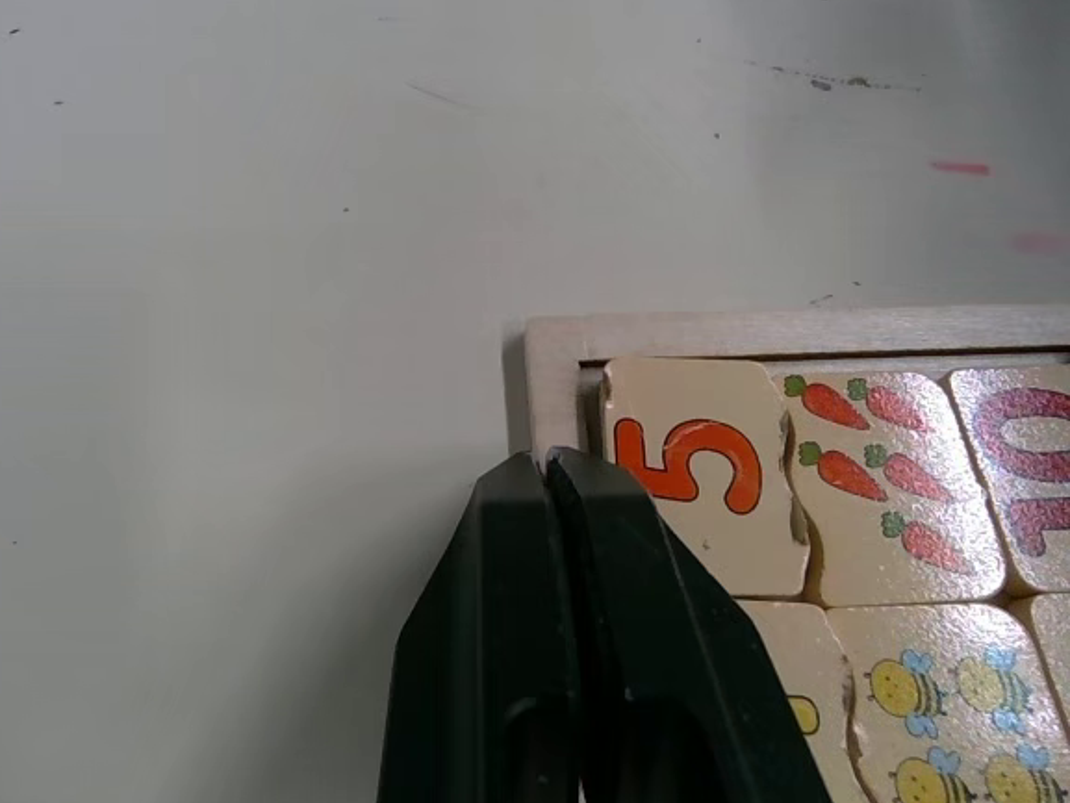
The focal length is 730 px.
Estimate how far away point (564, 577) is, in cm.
7.0
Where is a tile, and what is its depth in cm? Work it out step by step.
Position in the image: (881, 475)
Edge pixels: (795, 492), (977, 480)
Apparent span = √((977 - 795)² + (492 - 480)²) = 182 px
Physical span ≈ 2.8 cm
Distance from the camera = focal length × physical span / apparent span = 730 × 2.8 / 182 = 11.2 cm
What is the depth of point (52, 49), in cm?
14.4
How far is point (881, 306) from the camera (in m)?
0.125
